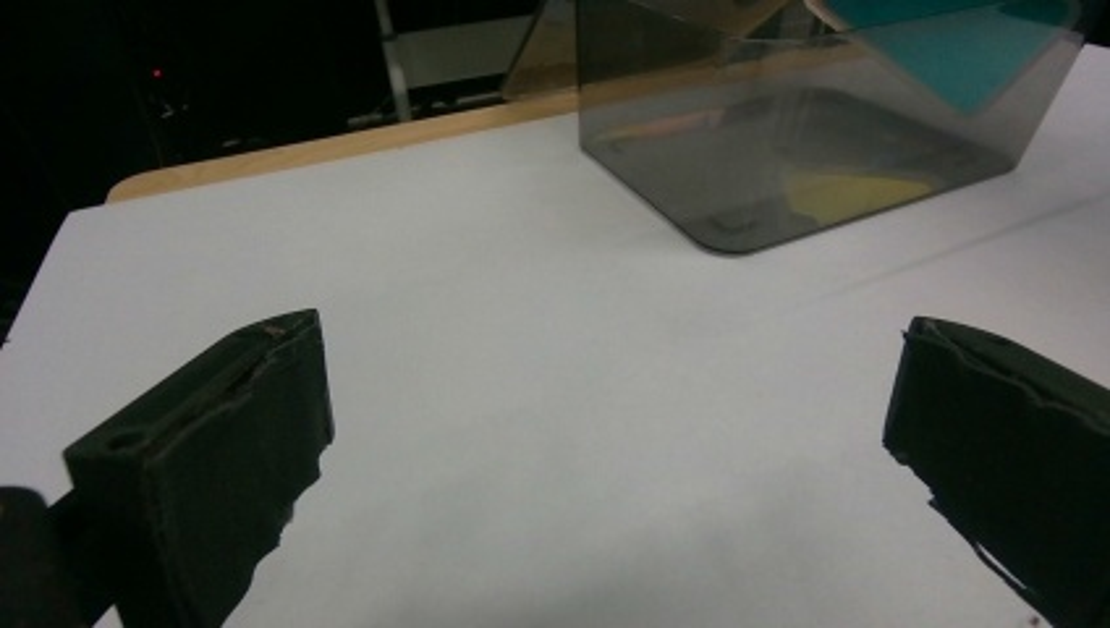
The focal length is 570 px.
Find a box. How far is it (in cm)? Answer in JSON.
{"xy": [784, 116], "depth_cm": 23.2}
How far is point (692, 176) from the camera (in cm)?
27.1
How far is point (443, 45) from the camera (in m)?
1.605
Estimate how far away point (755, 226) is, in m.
0.266
